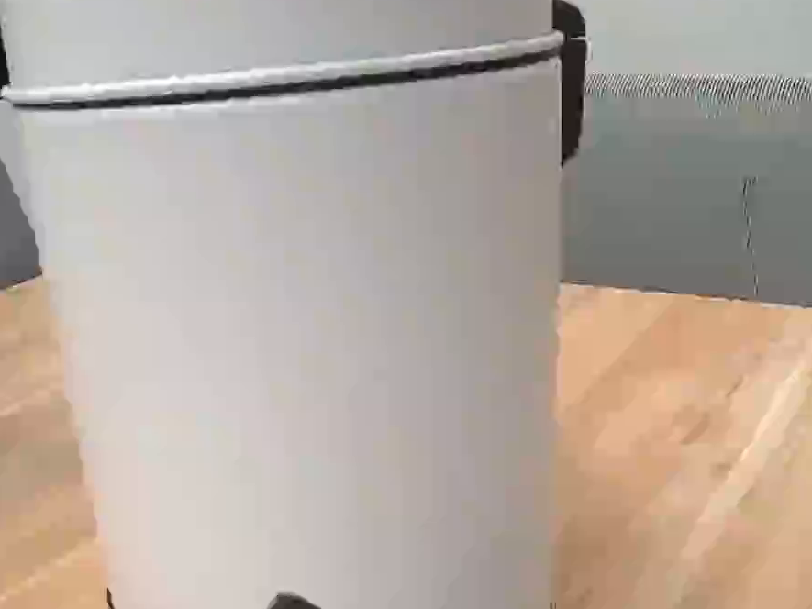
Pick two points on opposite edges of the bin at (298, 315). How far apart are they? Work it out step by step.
Real size ~ 14.8 cm
Edge pixels: (52, 311), (557, 304)
Size in the image = sqrt((557 - 52)**2 + (311 - 304)**2) = 505 px
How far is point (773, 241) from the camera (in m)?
0.81
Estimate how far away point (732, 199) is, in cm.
82.5
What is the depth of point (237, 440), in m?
0.24
